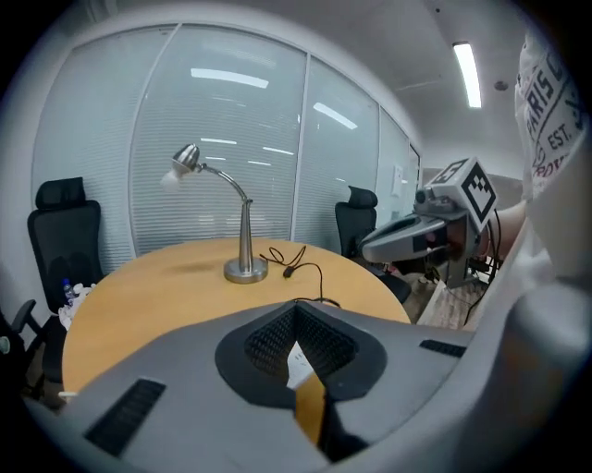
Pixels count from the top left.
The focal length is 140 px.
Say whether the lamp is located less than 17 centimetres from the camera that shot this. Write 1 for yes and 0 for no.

0

